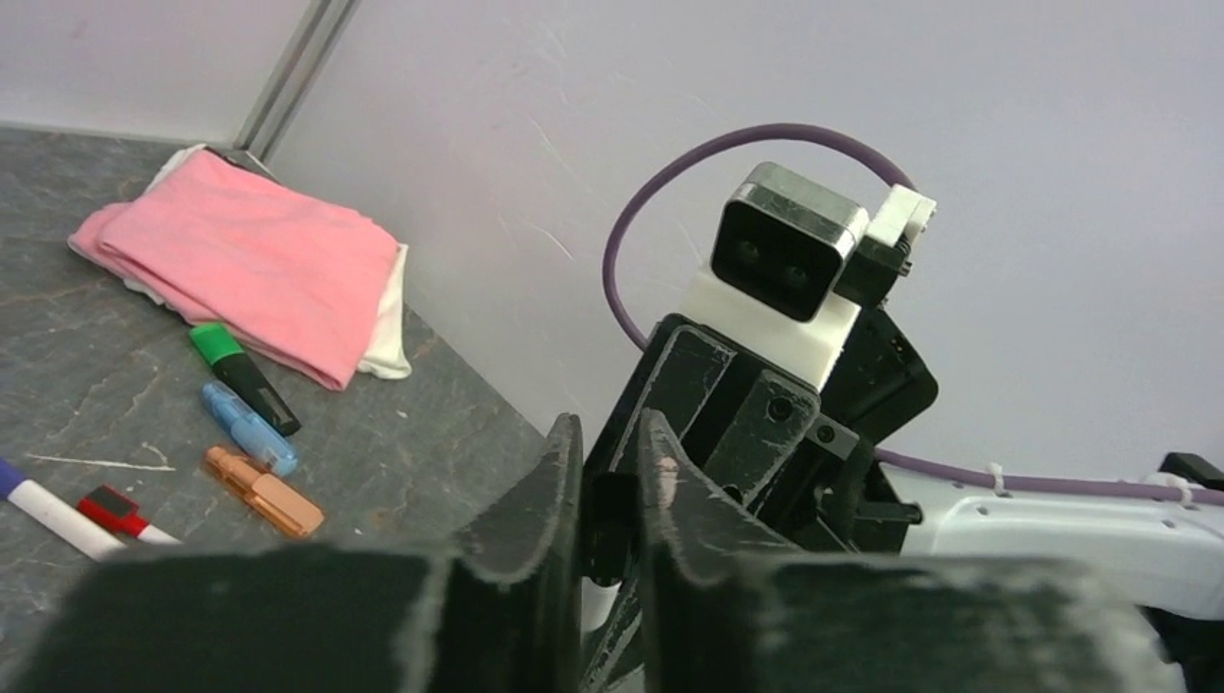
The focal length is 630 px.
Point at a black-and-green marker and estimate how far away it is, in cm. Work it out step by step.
Location: (240, 374)
Edges: (201, 325), (285, 435)
Apparent size = √((285 − 201)² + (435 − 325)²) = 138 px
Physical size ≈ 10.7 cm
Depth = focal length × physical size / apparent size = 630 × 10.7 / 138 = 48.8 cm
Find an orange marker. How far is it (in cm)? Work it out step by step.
Location: (264, 493)
Edges: (207, 450), (315, 530)
Apparent size = √((315 − 207)² + (530 − 450)²) = 134 px
Physical size ≈ 8.5 cm
Depth = focal length × physical size / apparent size = 630 × 8.5 / 134 = 40.0 cm
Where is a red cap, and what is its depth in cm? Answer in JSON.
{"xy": [111, 507], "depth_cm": 33.5}
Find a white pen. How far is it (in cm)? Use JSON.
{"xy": [52, 510], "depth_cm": 31.8}
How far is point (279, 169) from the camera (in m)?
0.764
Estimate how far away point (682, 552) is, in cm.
7.0
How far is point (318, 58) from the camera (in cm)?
70.8
